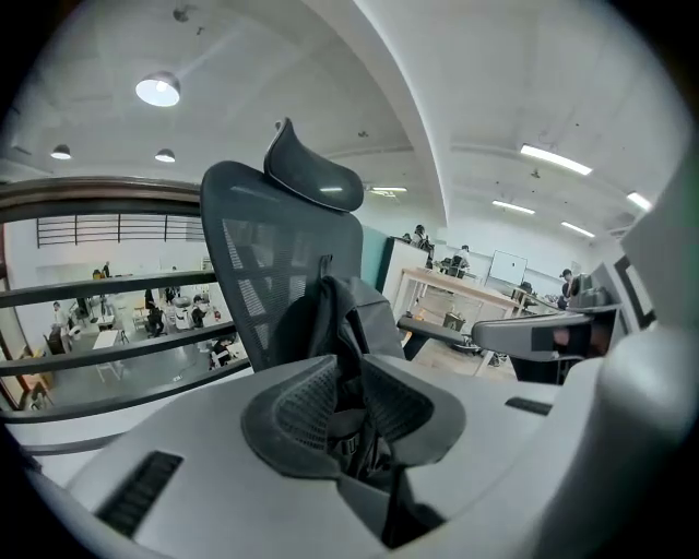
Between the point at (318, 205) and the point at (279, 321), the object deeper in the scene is the point at (318, 205).
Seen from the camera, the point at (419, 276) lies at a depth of 140.8 centimeters.
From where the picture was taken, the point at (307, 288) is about 36.1 centimeters away.
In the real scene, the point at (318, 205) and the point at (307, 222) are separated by 7.6 centimeters, point to point.
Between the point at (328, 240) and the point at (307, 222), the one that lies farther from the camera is the point at (328, 240).
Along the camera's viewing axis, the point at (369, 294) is 38.4 centimeters out.
